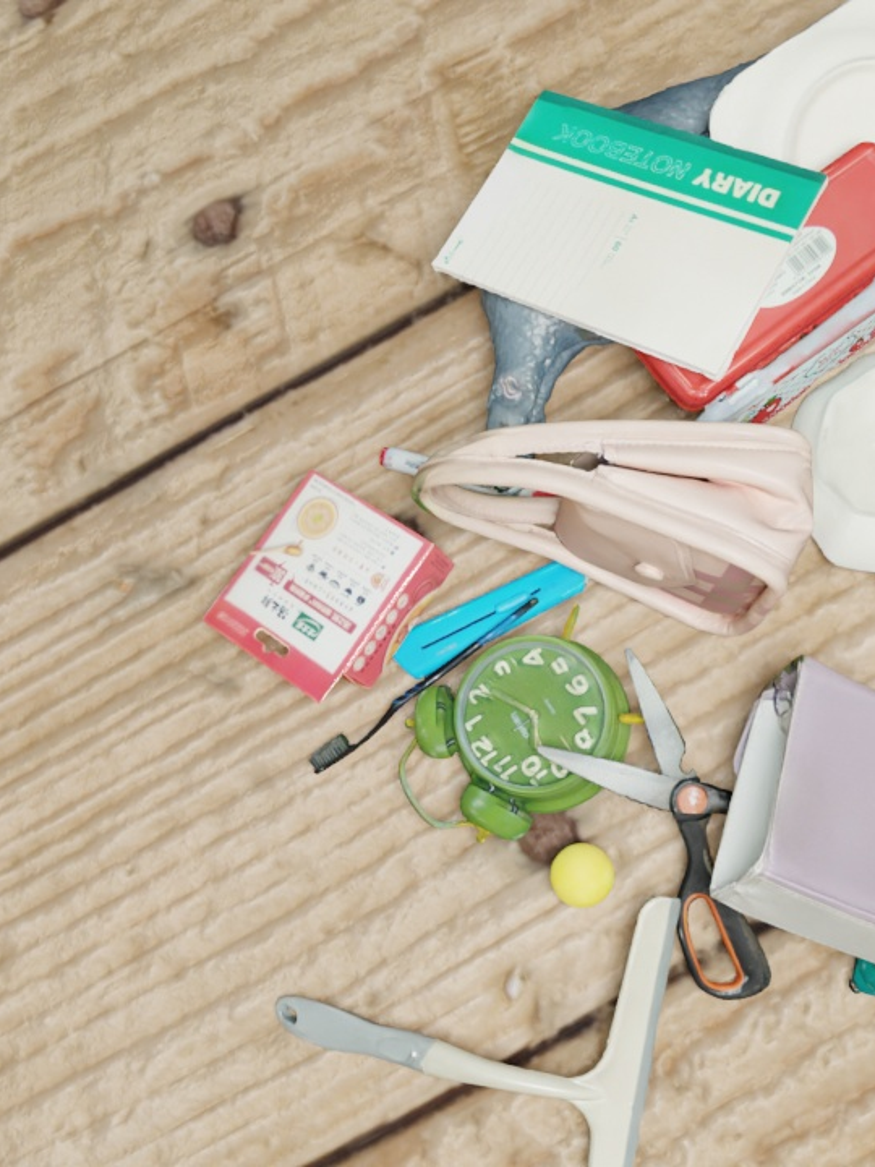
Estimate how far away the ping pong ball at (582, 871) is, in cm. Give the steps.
Edges: (548, 876), (615, 876)
Physical size ≈ 4.2 cm
Apparent size = 615 - 548 = 67 px
Focal length ≈ 1490 px
Depth = focal length × physical size / apparent size = 1490 × 4.2 / 67 = 93.4 cm
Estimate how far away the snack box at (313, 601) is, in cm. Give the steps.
Edges: (386, 515), (275, 673)
Physical size ≈ 12.8 cm
Apparent size = √((386 - 275)² + (673 - 515)²) = 193 px
Depth = focal length × physical size / apparent size = 1490 × 12.8 / 193 = 98.8 cm
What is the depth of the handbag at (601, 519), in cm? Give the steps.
Edges: (417, 501), (812, 521)
Physical size ≈ 23.8 cm
Apparent size = √((812 - 417)² + (521 - 501)²) = 396 px
Depth = focal length × physical size / apparent size = 1490 × 23.8 / 396 = 89.6 cm
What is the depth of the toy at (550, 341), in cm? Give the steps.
Edges: (747, 63), (486, 414)
Physical size ≈ 29.4 cm
Apparent size = √((747 - 486)² + (414 - 63)²) = 437 px
Depth = focal length × physical size / apparent size = 1490 × 29.4 / 437 = 100.2 cm
